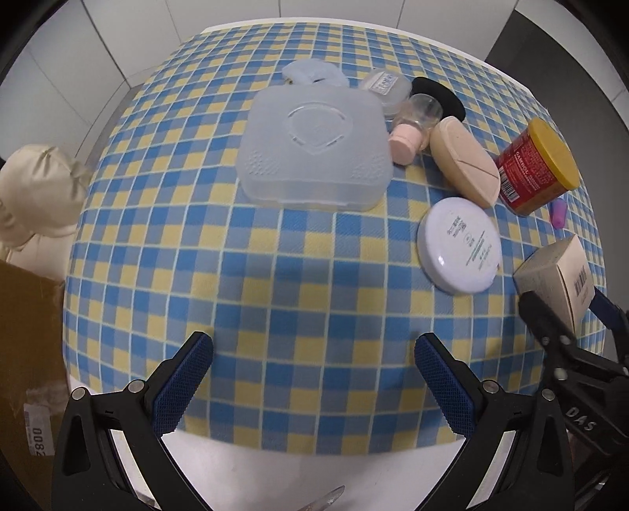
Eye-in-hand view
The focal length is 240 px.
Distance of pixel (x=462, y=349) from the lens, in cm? 12.8 centimeters
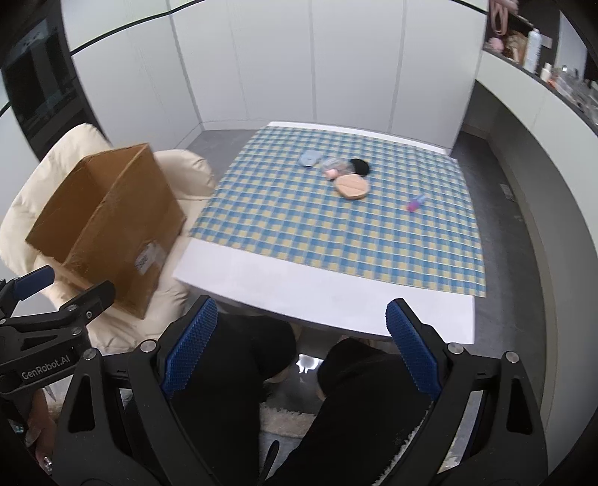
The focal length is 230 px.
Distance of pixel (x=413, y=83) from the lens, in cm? 93.2 centimeters
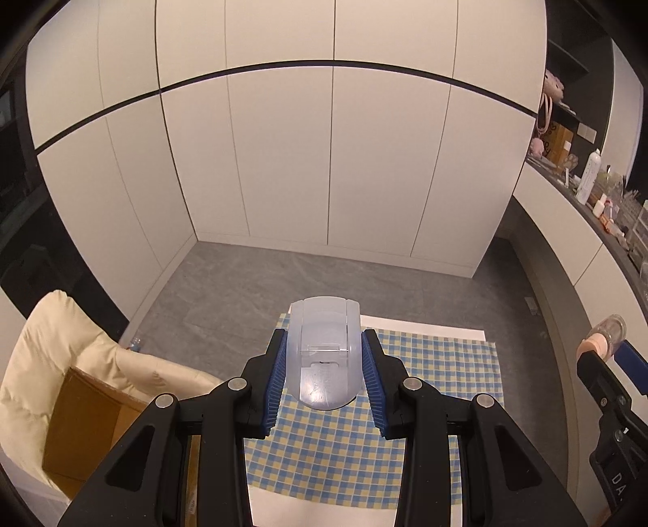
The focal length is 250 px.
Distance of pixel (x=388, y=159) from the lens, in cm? 96.7 centimeters
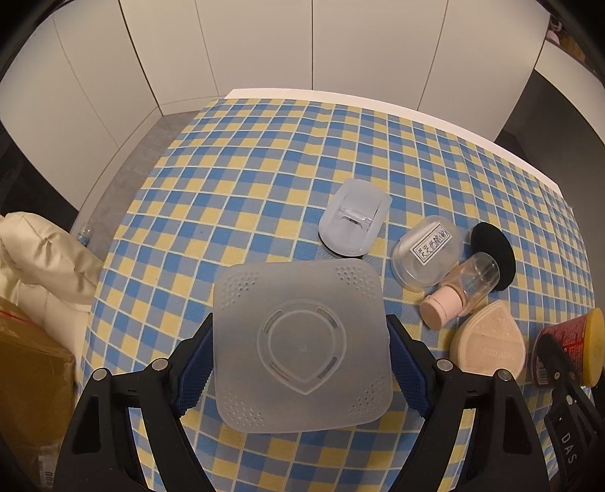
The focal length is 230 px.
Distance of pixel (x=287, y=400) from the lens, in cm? 8.5 centimeters
